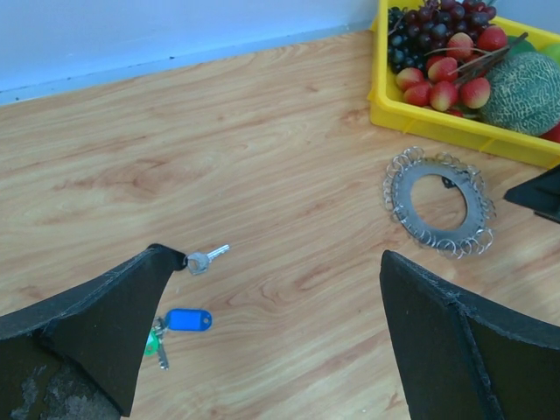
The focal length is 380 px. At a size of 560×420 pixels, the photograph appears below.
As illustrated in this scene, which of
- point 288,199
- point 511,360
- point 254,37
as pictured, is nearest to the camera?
point 511,360

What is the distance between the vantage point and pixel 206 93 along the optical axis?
521mm

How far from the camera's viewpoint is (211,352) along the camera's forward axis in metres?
0.394

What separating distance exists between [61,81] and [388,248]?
0.476 meters

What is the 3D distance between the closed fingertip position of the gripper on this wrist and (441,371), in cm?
7.3

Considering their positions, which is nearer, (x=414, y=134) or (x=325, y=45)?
(x=414, y=134)

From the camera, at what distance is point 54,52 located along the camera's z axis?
45.6 centimetres

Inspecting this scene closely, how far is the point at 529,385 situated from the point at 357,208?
0.441 metres

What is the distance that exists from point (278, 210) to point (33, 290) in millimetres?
281

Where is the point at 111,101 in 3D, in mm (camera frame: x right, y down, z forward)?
(-218, -141, 485)

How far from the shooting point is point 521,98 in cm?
50.5

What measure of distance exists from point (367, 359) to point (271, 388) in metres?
0.114

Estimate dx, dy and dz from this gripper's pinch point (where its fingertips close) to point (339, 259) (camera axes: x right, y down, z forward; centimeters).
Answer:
(7.6, 4.2, 31.6)

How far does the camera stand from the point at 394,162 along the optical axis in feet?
1.775

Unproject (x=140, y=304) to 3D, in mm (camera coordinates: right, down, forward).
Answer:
(-46, 31, 122)

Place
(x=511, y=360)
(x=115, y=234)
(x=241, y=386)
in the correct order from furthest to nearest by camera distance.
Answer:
1. (x=115, y=234)
2. (x=241, y=386)
3. (x=511, y=360)

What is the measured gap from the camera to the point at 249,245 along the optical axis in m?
0.448

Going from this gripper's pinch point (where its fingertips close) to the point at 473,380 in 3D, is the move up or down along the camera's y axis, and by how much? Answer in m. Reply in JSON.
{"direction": "down", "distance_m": 0.017}

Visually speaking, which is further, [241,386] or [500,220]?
[500,220]

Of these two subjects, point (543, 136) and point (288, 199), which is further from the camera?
point (543, 136)

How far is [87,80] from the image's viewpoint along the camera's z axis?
495mm

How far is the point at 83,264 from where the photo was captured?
1.314ft

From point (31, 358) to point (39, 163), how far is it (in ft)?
1.454

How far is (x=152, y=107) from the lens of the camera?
495mm

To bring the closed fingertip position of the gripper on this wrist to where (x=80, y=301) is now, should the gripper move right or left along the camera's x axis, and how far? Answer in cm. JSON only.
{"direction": "left", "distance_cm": 4.4}

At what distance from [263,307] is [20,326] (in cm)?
36.2

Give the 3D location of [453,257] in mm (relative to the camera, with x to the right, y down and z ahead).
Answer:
(229, 63, 501)
